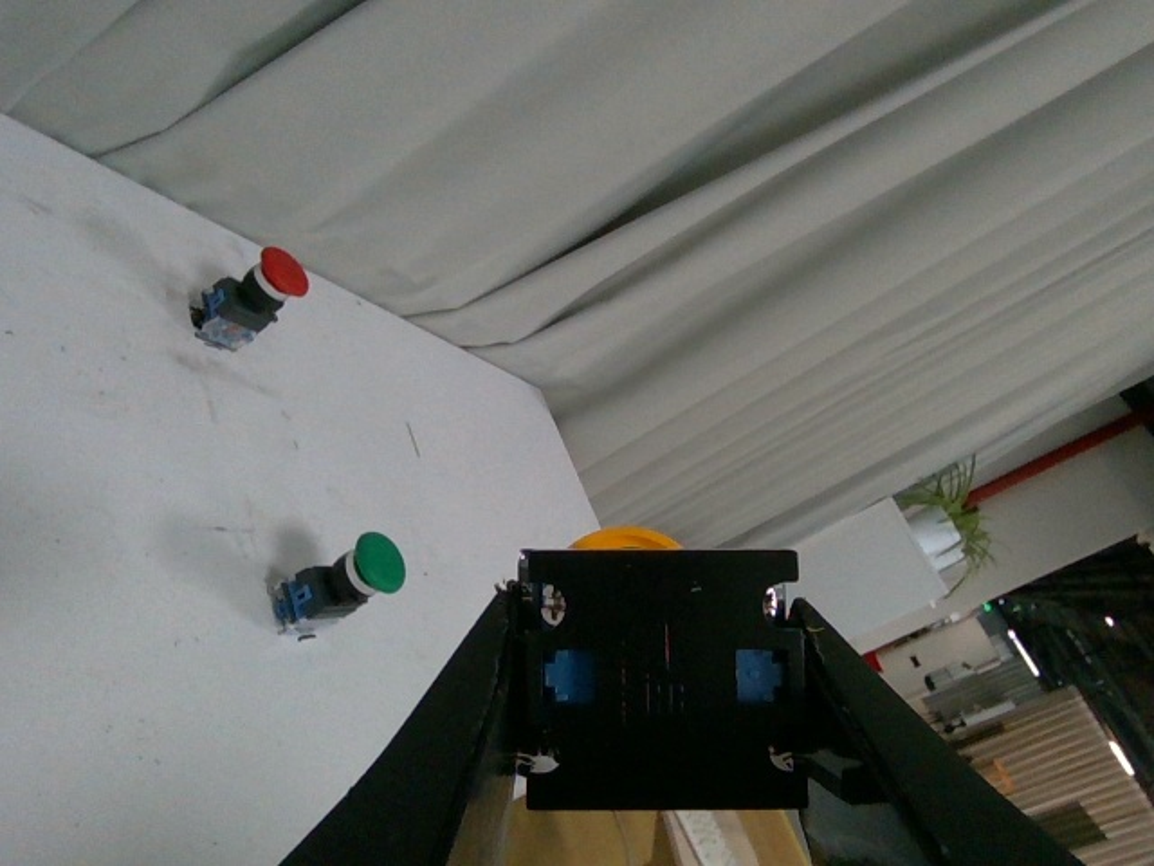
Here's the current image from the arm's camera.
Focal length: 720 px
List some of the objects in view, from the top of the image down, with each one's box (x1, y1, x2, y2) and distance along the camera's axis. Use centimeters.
1. gray curtain: [0, 0, 1154, 545], 90.2 cm
2. green push button: [353, 532, 406, 594], 40.6 cm

